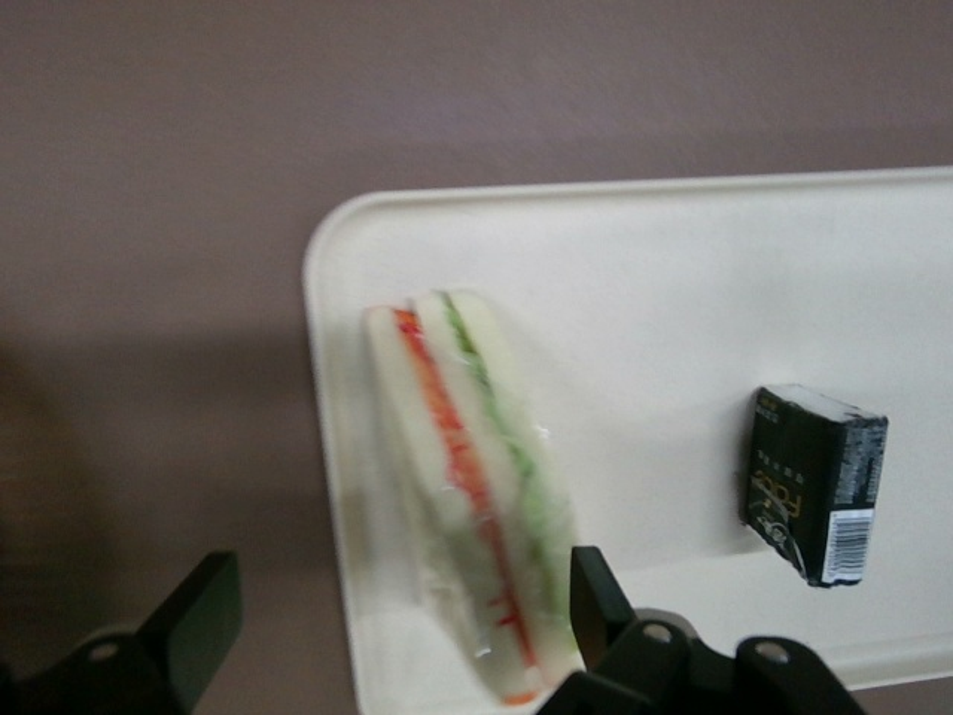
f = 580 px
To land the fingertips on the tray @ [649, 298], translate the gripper 9 cm to the right, 7 cm up and 11 cm forward.
